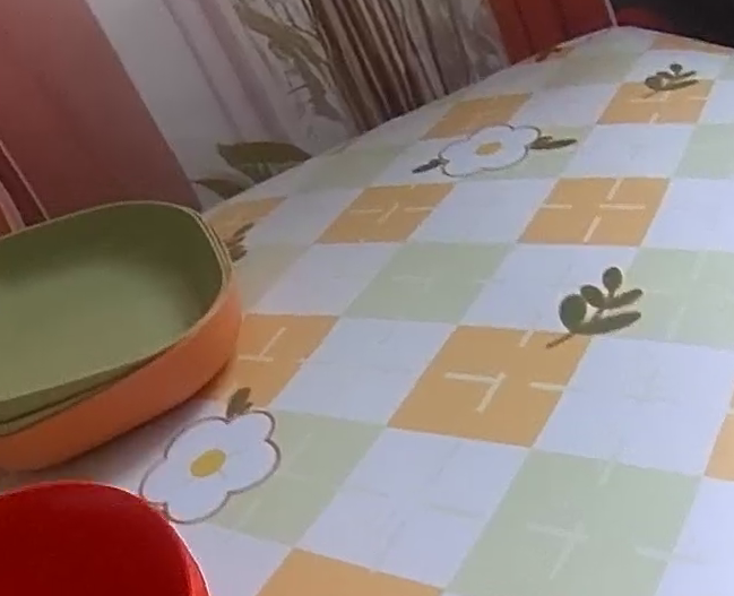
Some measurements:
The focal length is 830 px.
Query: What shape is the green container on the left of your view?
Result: It looks like a rectangle with rounded corners.
Query: Check: the table near (x=655, y=403) nearer than 20 centimetres to camera? Yes or no?
Result: No
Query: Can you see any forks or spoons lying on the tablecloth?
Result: No, none in view.
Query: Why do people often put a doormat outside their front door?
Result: To wipe dirt off shoes
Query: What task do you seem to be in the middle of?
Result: It isn't clear, but it may involve handling or stacking the containers on the table.
Query: Does the spot at (x=613, y=365) fall at a range of less than 12 centimetres from the camera? Yes or no?
Result: No
Query: Give me the depth of the spot at (x=240, y=10).
Result: Approximately 62.5 centimetres
